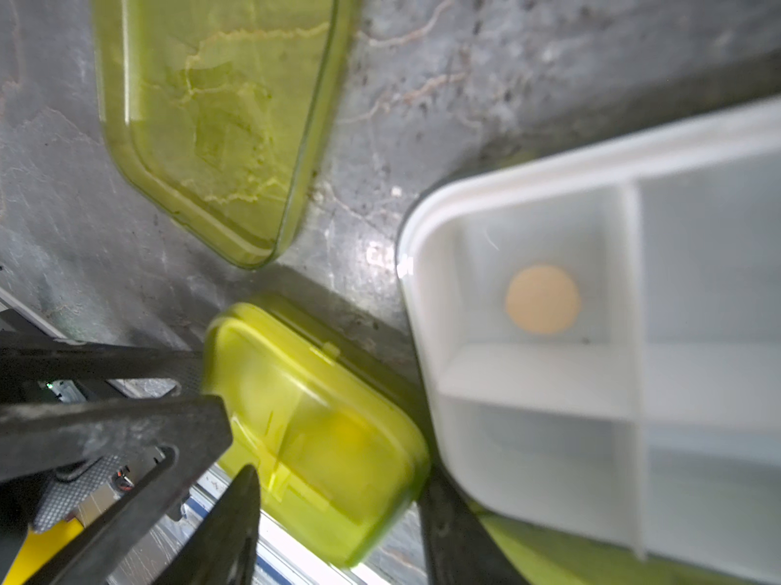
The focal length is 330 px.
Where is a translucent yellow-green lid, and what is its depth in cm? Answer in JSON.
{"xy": [337, 452], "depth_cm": 8.6}
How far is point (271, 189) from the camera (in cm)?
8.9
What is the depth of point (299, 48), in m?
0.071
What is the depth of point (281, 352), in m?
0.086
